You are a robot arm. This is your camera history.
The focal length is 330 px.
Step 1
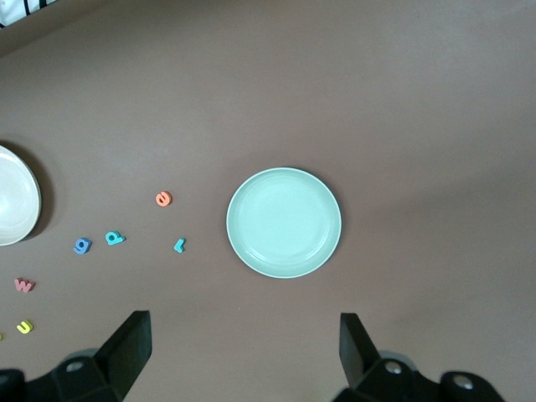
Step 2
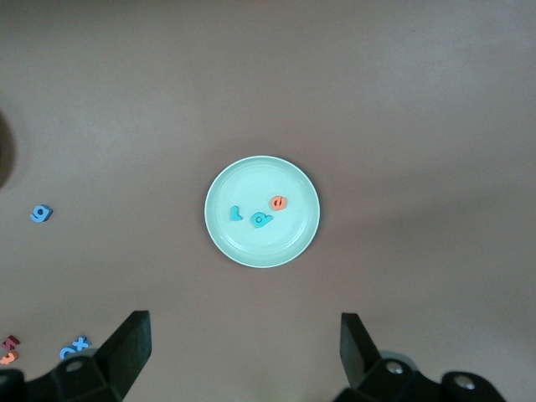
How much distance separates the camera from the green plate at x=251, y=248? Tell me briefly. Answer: Depth: 593 mm.
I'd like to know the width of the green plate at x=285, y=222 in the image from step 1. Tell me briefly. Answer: Something like 200 mm.
